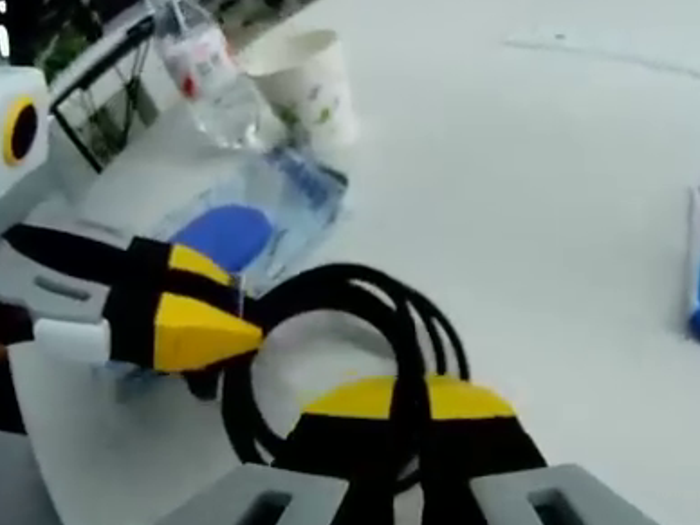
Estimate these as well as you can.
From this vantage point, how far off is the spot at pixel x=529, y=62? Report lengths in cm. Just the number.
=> 28.0
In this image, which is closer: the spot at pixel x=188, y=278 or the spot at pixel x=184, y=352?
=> spot at pixel x=184, y=352
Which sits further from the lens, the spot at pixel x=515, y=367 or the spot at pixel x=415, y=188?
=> spot at pixel x=415, y=188
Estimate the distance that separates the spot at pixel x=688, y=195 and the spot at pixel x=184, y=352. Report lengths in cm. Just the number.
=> 27.0
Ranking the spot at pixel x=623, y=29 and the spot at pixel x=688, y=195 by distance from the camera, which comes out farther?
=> spot at pixel x=623, y=29
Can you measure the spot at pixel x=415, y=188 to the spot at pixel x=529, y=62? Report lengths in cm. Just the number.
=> 18.1
